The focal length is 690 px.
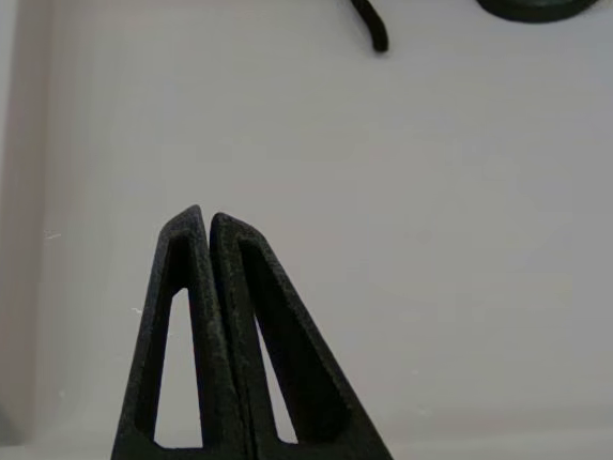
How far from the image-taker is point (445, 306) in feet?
0.907

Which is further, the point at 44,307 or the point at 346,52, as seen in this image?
the point at 346,52

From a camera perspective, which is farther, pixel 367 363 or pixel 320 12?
pixel 320 12

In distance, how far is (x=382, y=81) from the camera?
33.5 cm

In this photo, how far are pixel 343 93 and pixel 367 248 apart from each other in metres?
0.083

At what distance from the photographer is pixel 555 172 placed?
32.1 centimetres

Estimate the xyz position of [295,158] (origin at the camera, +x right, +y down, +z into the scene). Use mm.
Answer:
(-6, -30, 303)

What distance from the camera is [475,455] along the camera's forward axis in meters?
0.247

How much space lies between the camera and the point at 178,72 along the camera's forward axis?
1.053 feet

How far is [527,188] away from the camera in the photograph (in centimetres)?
31.4

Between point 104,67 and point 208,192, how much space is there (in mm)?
89

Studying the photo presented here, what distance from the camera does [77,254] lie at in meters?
0.263

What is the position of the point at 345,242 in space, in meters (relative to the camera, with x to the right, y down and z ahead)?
(0.014, 0.005, 0.284)

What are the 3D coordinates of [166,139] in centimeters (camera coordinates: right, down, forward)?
(-6.2, -4.0, 29.8)

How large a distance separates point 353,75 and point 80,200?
14.1 cm

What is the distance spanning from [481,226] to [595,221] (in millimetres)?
47

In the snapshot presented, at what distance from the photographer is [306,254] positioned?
0.913 ft

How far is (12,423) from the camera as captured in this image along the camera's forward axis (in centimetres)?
20.4

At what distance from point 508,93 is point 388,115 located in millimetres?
59

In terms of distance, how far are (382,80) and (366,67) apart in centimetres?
1.0

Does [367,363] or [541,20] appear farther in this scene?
[541,20]
